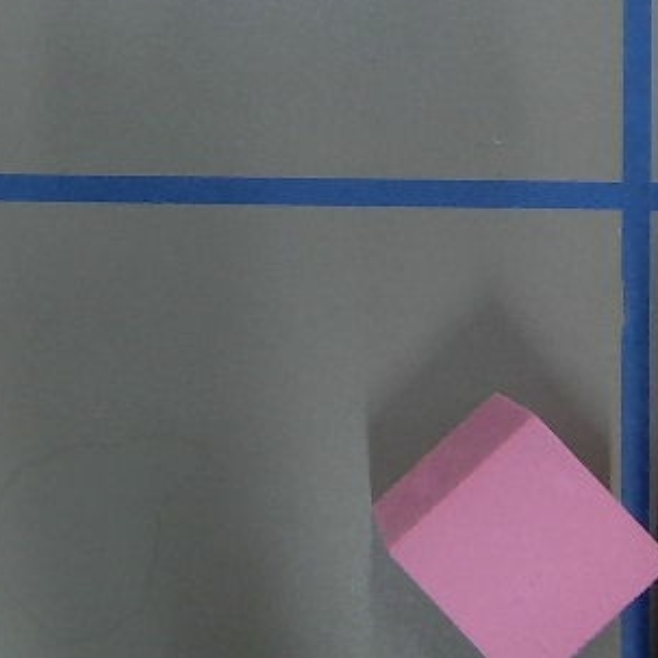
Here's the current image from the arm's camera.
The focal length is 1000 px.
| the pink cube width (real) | 7.8 cm |
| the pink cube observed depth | 29.6 cm |
